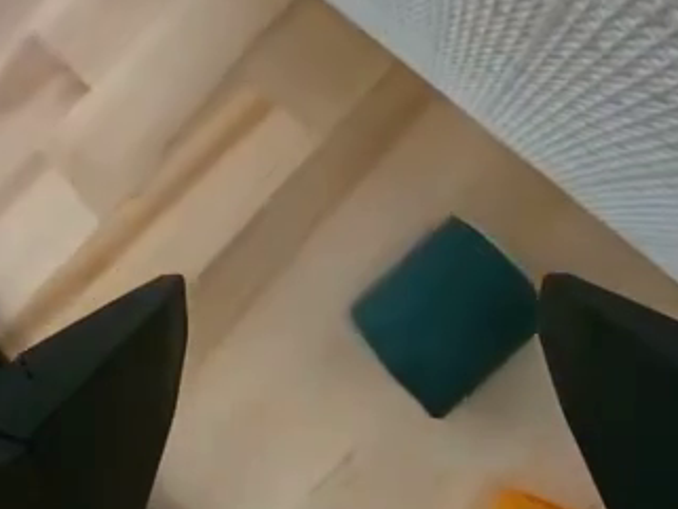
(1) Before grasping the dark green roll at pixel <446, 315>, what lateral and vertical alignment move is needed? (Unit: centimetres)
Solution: Right: 3.5 centimetres and down: 6.1 centimetres.
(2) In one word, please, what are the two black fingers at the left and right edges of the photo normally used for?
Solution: Gripping
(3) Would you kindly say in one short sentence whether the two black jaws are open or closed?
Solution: The two black jaws are open.
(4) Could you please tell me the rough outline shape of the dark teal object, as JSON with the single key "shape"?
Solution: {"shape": "square"}
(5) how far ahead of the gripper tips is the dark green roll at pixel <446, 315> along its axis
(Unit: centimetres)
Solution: 9.5 centimetres.
